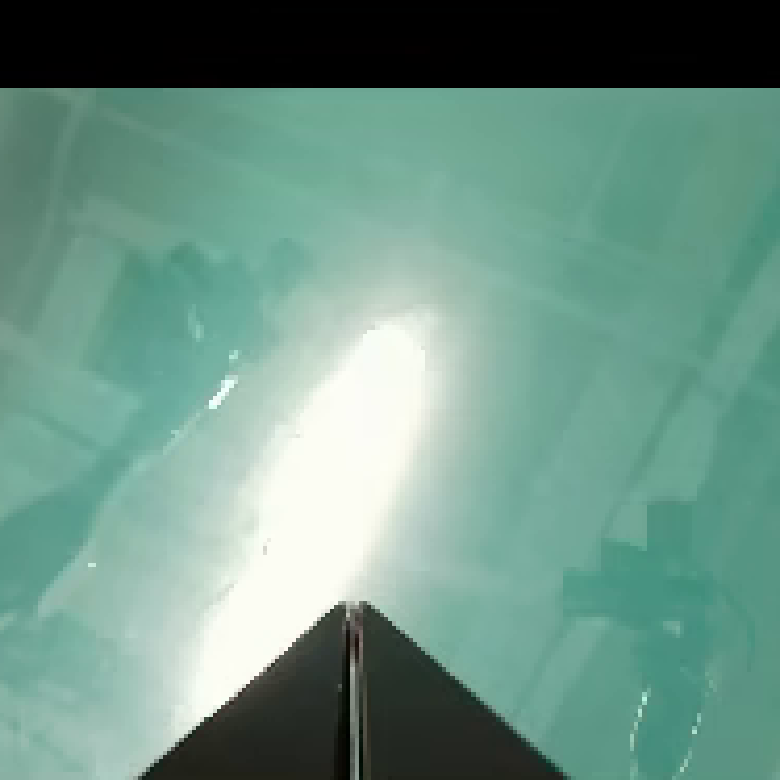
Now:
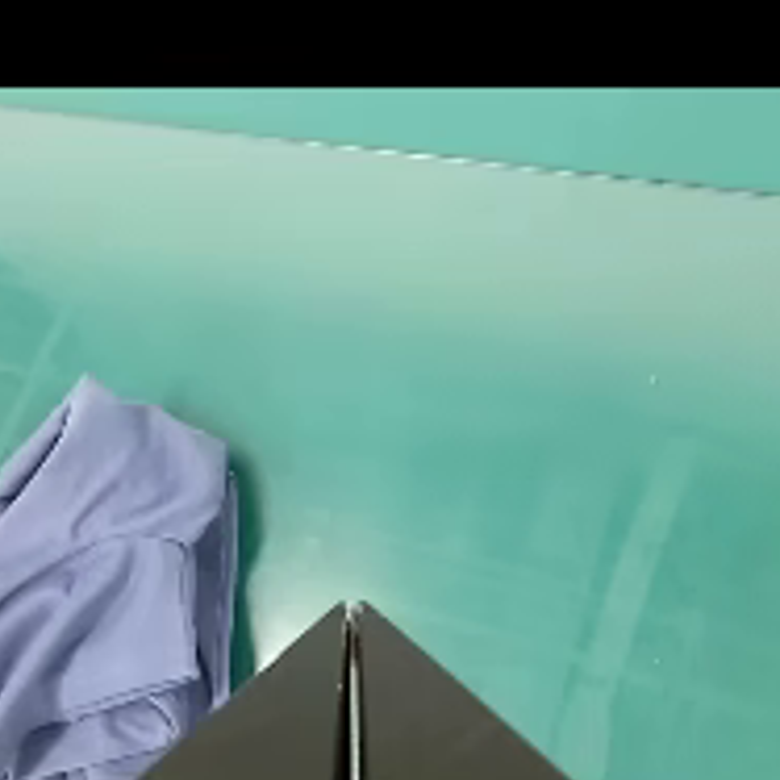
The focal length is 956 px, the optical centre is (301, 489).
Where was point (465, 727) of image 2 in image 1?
on the gripper
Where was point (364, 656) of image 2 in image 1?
on the gripper
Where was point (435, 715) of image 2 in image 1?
on the gripper
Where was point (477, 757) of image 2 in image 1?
on the gripper
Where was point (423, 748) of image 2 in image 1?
on the gripper
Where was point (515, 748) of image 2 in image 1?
on the gripper
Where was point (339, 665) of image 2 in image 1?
on the gripper
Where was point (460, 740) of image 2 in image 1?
on the gripper
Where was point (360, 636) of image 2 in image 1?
on the gripper
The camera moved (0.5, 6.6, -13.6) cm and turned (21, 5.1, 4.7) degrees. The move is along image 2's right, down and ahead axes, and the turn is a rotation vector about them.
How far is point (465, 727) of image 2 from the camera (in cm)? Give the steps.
Match in image 1: it moves with the camera, so can't triangulate
Estimated depth: about 11.8 cm
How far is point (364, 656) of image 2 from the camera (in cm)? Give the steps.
Match in image 1: it moves with the camera, so can't triangulate
Estimated depth: about 14.6 cm
